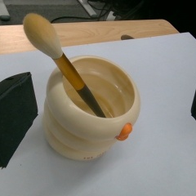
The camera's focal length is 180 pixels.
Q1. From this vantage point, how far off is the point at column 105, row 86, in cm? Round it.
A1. 24

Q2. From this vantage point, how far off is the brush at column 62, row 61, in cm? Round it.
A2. 15

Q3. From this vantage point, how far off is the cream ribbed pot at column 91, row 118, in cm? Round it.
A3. 16

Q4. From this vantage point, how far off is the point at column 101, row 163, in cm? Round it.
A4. 24

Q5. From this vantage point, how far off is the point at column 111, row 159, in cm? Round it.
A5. 25

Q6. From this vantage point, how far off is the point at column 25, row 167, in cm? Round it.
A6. 21

